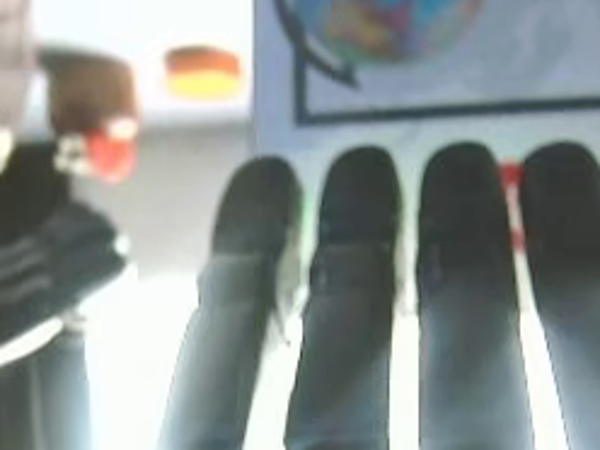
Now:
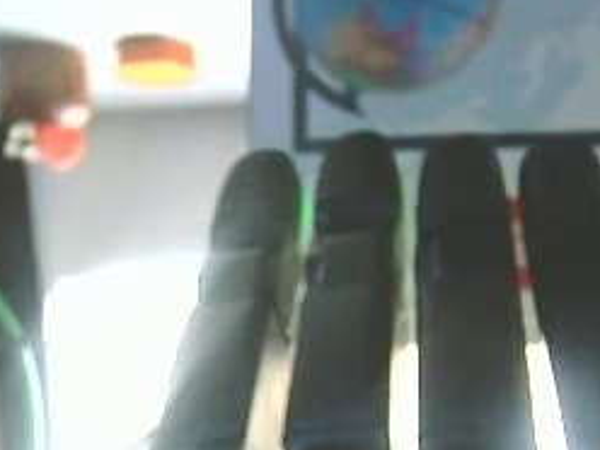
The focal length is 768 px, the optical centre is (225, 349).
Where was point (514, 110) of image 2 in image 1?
[507, 78]
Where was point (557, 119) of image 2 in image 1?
[550, 86]
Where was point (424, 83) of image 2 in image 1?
[419, 56]
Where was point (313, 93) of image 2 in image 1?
[312, 69]
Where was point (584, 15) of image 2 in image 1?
out of view
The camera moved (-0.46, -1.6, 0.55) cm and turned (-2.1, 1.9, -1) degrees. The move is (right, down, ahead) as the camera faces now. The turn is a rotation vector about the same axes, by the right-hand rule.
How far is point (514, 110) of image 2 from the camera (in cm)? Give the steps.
In image 1: (507, 78)
Lens distortion: small
With the camera's turn undone = (507, 78) rotated by (2.1, -1.9, 1) degrees = (487, 54)
Shift in y = 54 - 110 = -56 px
Pixels from centre = 54 - 349 = -295 px
Depth = (focal length · move down - pixels from centre · move ahead) / shift = (768 · (-1.6) - (-295) · 0.55) / (-56) = (-1228.8 - (-162.25)) / (-56) = -1066.55 / (-56) = 19.0 cm
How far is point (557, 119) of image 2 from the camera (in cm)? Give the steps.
In image 1: (550, 86)
Lens distortion: too large to triangulate
Depth by eye ≈ 18.4 cm
